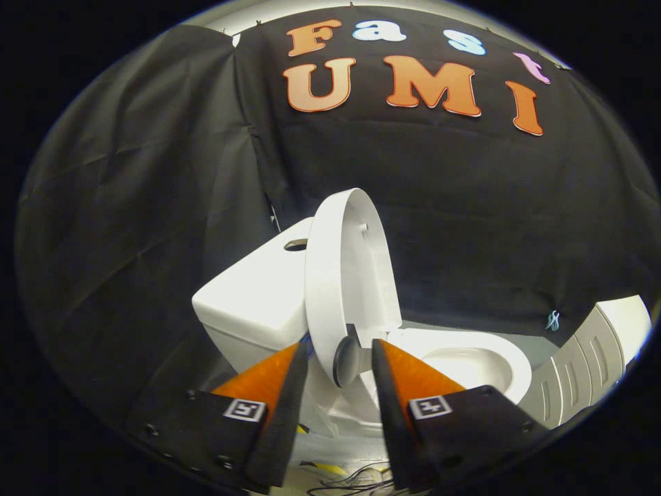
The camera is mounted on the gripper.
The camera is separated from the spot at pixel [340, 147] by 898 mm.
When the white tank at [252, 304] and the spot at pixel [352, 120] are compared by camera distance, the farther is the spot at pixel [352, 120].
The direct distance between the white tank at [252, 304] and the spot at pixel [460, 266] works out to 1016 mm.
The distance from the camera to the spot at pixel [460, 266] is 950 mm.
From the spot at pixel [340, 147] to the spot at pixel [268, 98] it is 520 mm.
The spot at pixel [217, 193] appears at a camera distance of 813 mm.
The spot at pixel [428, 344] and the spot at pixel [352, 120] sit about 985 mm from each other.
